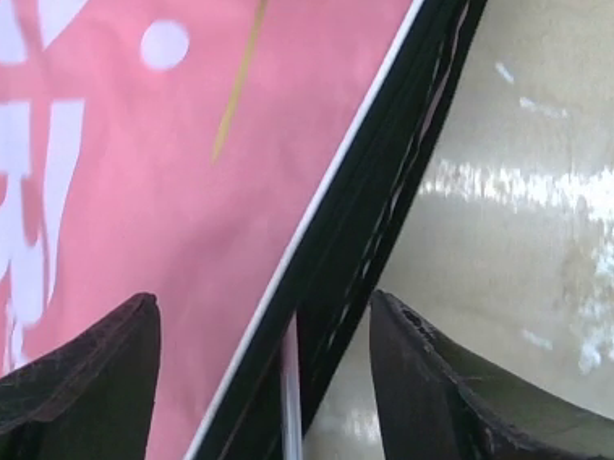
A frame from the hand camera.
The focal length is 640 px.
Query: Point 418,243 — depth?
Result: 246mm
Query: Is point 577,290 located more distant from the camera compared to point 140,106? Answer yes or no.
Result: yes
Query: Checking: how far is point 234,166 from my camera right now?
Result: 193mm
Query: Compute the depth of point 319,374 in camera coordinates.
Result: 238mm
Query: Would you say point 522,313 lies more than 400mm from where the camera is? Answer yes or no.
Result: no
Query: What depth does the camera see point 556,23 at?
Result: 239mm
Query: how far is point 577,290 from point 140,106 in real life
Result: 166mm
